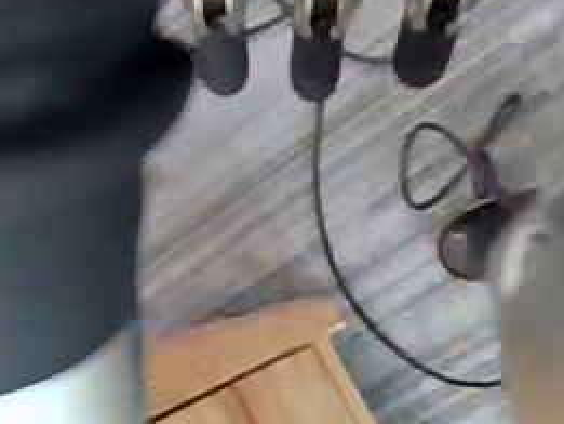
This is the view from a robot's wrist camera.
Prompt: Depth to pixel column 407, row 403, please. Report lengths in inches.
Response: It's about 24 inches away.

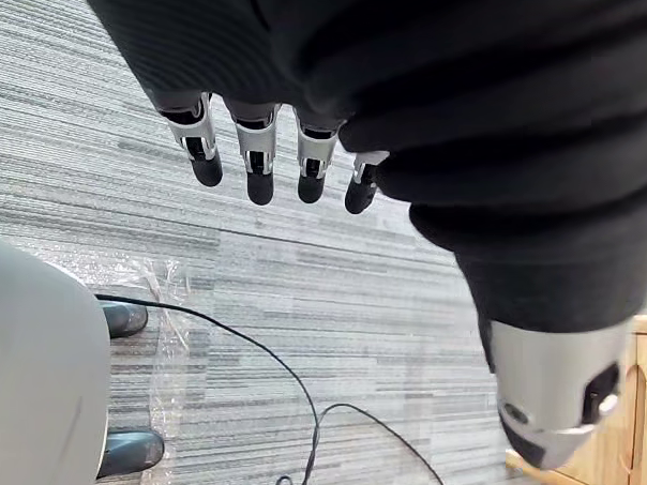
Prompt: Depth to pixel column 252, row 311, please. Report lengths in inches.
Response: It's about 25 inches away.

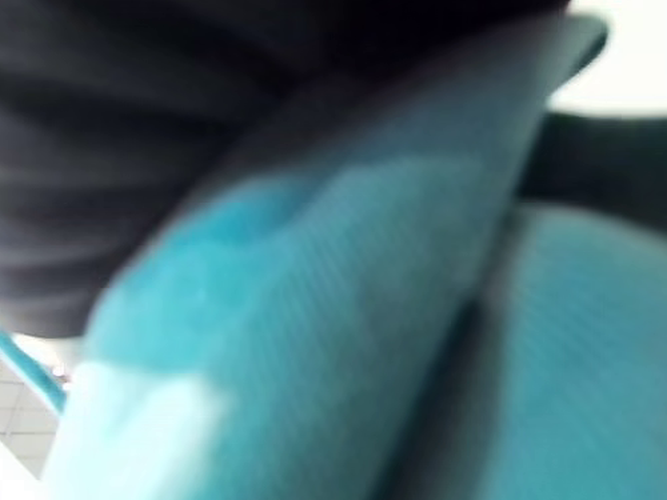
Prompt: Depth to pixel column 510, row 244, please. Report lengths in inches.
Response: It's about 2 inches away.

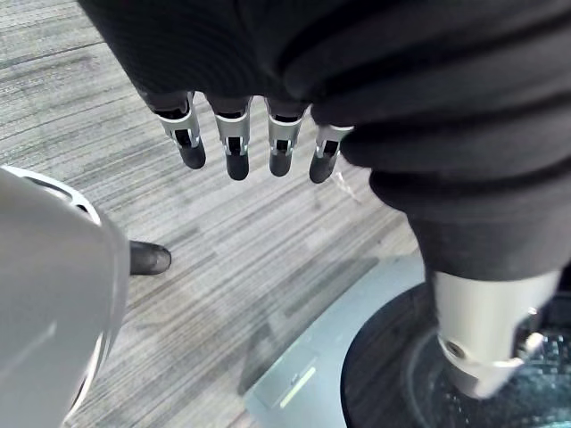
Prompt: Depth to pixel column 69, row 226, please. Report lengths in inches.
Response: It's about 7 inches away.

